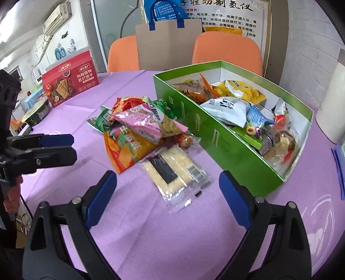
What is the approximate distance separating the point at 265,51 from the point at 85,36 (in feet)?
6.05

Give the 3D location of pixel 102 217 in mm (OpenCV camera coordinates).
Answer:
(-88, 101, 134)

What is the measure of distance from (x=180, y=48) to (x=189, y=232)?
2.667 feet

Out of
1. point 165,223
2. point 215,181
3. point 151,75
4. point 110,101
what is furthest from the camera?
point 151,75

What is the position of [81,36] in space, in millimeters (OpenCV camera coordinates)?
(-1117, -1285, 982)

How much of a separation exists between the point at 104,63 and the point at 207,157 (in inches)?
63.56

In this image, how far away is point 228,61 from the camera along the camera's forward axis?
517 millimetres

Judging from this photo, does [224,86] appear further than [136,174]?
Yes

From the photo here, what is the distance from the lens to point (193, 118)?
0.599 feet

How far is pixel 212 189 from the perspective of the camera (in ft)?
0.51

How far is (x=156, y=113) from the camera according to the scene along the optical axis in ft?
0.59

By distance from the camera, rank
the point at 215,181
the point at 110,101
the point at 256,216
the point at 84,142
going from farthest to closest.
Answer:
the point at 110,101 → the point at 84,142 → the point at 215,181 → the point at 256,216

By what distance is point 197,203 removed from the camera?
146 millimetres

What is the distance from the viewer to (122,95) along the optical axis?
335 millimetres

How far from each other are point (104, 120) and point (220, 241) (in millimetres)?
263

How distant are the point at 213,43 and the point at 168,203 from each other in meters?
0.67

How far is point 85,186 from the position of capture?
165 millimetres

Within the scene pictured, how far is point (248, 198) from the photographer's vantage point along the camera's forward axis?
2.75 inches

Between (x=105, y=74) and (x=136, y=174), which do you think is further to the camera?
(x=105, y=74)

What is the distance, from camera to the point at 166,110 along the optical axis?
0.23 m

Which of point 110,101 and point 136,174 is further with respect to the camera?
point 110,101

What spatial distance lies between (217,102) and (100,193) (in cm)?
17.7

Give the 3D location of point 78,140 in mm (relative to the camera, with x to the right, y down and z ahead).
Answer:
(-195, 1, 233)
